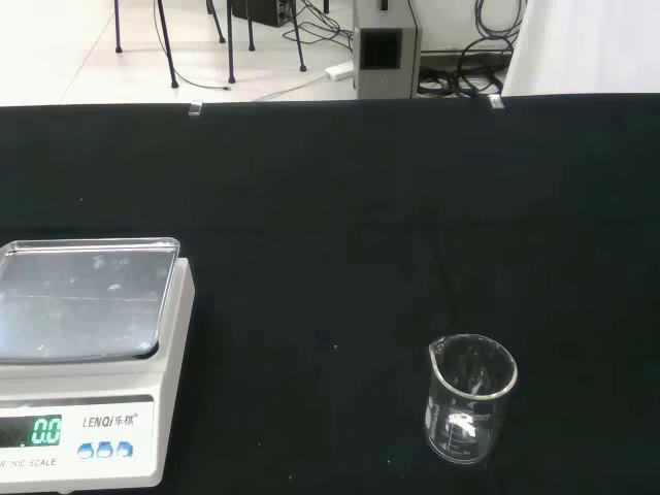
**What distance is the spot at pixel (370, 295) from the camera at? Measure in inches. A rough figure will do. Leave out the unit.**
28

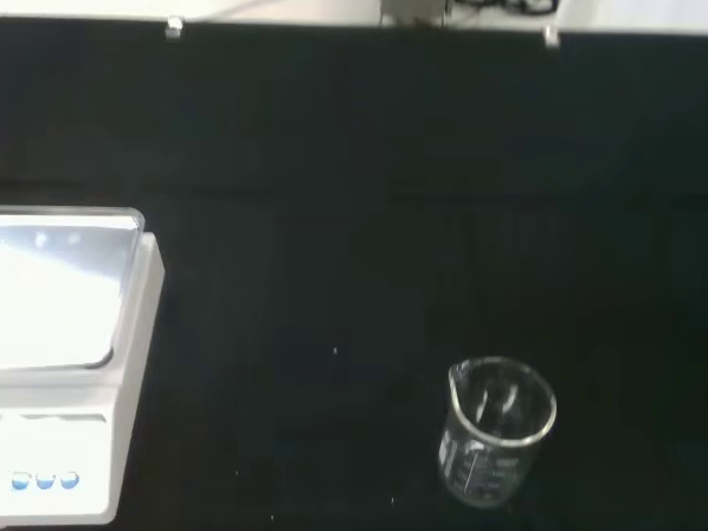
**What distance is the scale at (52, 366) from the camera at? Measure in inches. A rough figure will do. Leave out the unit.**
20

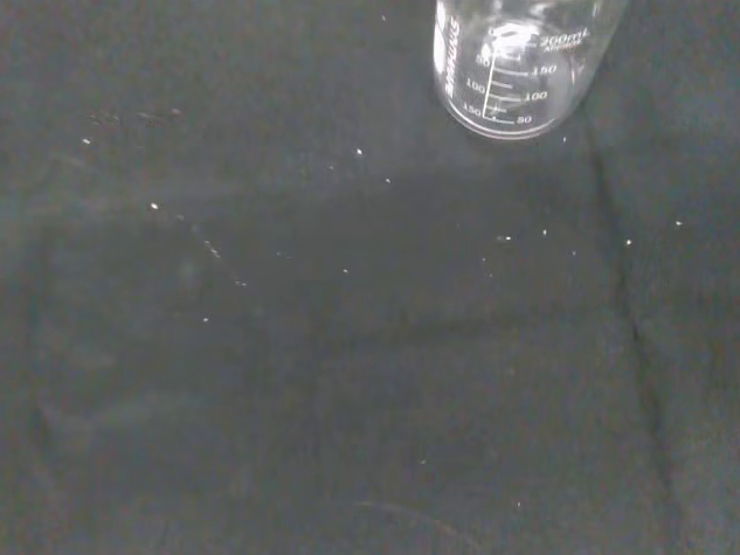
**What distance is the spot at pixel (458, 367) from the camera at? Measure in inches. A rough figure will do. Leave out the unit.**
11

